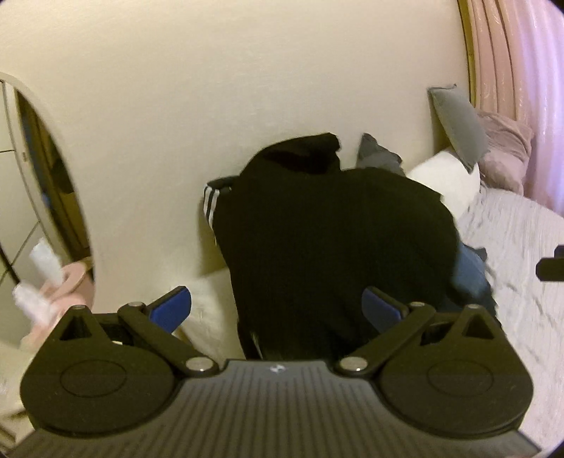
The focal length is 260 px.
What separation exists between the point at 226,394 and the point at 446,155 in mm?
1265

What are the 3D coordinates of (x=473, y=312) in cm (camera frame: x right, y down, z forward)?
(7.4, 3.1, 7.8)

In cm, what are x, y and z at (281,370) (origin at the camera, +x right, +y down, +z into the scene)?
(0.0, 3.5, 6.1)

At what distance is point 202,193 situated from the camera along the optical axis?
20.42 inches

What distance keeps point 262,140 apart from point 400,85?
2.050ft

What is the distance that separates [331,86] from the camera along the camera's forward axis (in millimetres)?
617

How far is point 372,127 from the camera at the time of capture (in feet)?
2.458

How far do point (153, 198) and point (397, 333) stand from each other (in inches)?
19.59

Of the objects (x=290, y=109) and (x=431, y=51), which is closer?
(x=290, y=109)

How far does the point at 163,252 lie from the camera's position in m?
0.508

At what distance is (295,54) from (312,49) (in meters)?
0.062

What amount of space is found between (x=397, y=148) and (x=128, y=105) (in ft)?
2.759

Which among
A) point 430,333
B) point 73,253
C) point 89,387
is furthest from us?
point 73,253

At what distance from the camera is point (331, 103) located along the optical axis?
2.072 feet

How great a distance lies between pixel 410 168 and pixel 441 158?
7.97 inches

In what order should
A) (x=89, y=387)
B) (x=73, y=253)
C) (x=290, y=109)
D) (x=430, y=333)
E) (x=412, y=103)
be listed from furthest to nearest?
(x=412, y=103)
(x=290, y=109)
(x=73, y=253)
(x=430, y=333)
(x=89, y=387)

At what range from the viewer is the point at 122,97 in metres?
0.388

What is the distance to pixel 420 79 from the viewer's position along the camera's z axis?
0.864 metres

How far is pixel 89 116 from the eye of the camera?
35.8cm

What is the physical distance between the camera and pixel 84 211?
39.4 centimetres

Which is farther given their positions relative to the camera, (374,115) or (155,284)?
(374,115)

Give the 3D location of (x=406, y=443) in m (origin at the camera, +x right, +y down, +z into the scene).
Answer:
(0.024, 0.041, 0.035)

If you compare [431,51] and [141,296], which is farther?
[431,51]
